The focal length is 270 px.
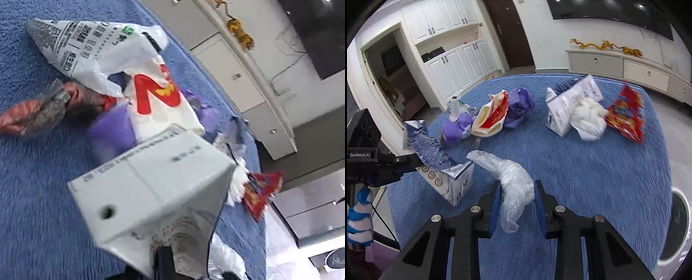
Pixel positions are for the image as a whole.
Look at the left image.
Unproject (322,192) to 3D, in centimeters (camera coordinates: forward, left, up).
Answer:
(185.1, -120.4, -37.0)

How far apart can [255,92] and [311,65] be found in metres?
0.58

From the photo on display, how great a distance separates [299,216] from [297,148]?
592 millimetres

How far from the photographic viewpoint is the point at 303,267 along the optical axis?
235.1cm

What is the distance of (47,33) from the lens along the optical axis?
0.16 metres

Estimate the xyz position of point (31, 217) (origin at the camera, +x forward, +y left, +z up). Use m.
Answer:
(0.135, 0.082, -0.043)

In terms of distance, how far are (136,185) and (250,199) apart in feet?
1.02

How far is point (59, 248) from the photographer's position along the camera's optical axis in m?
0.14

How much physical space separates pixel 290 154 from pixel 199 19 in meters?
1.31

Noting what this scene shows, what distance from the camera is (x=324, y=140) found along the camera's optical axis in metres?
1.92

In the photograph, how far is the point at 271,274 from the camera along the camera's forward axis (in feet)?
5.15

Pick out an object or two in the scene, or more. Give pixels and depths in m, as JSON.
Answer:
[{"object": "milk carton", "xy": [150, 192], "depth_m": 0.099}]

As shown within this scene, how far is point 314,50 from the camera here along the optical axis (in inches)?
65.76

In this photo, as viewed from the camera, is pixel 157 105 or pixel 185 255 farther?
pixel 157 105

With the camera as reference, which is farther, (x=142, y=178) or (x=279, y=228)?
(x=279, y=228)

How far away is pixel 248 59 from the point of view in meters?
1.68

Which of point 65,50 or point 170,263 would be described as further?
point 65,50

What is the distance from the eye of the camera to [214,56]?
5.323ft
